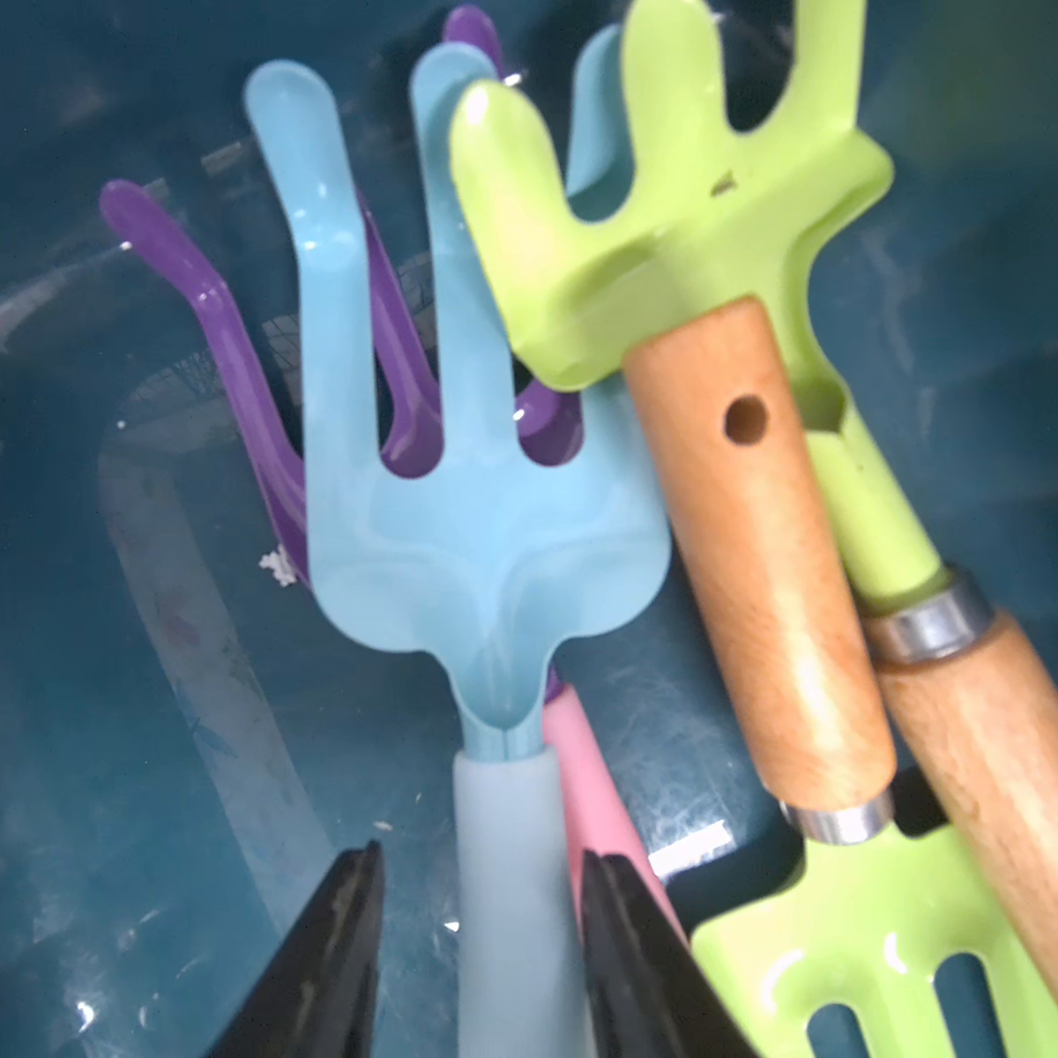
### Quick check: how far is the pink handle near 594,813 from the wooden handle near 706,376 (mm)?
I get 75 mm.

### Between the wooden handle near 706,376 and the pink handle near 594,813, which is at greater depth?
The pink handle, it's more distant.

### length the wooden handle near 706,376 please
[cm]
My estimate is 8 cm.

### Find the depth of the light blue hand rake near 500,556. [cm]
Roughly 10 cm from the viewpoint.

